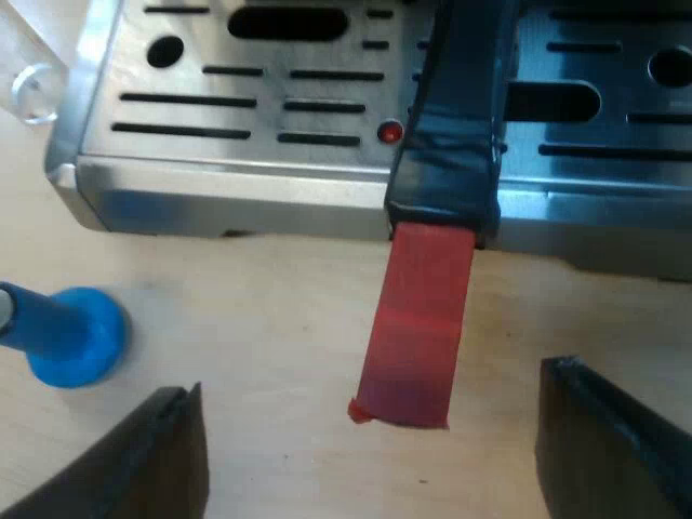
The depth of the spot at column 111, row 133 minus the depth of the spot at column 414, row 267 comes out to 148 mm.
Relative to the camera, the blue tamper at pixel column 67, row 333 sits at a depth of 302 mm.
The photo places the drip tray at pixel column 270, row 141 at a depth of 288 mm.
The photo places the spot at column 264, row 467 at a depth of 304 mm.
